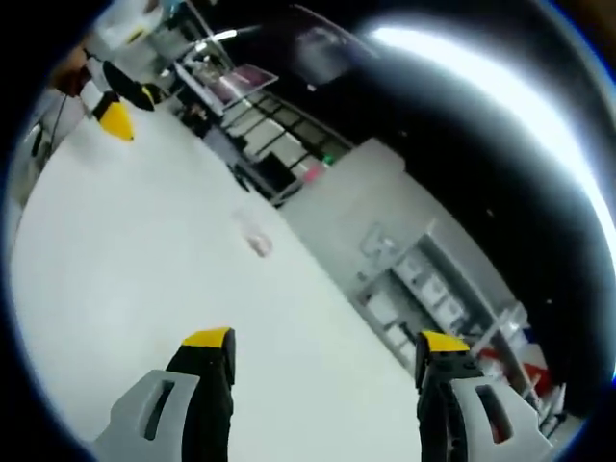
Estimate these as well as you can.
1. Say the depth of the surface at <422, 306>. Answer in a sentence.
The estimated depth of the surface at <422, 306> from the camera is 8.1 ft.
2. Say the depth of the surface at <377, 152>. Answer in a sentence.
The camera's distance to the surface at <377, 152> comes out to 9.9 ft.
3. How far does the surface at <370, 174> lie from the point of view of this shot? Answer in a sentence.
The photo places the surface at <370, 174> at a depth of 9.8 ft.
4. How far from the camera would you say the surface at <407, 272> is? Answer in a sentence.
The camera's distance to the surface at <407, 272> comes out to 7.3 ft.
